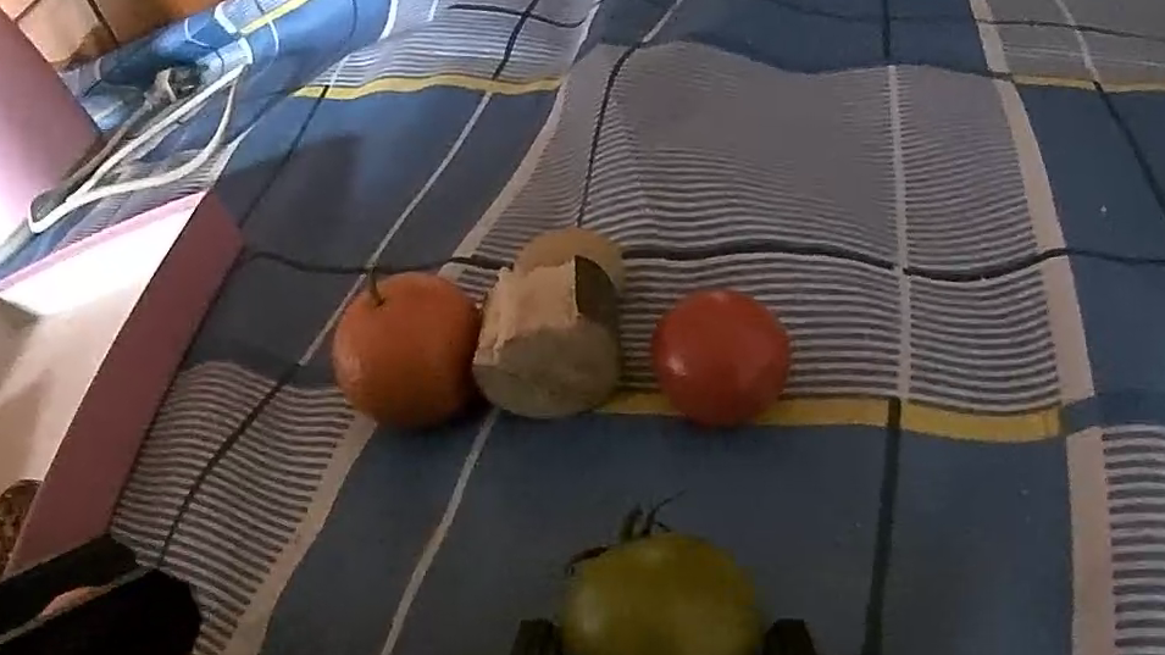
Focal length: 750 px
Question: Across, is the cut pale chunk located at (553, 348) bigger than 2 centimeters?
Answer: Yes

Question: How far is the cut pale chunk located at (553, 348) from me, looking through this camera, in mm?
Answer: Around 157 millimeters

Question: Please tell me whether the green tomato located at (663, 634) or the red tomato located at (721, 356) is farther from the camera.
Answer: The red tomato

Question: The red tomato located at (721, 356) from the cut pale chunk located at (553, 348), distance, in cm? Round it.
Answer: Around 4 centimeters

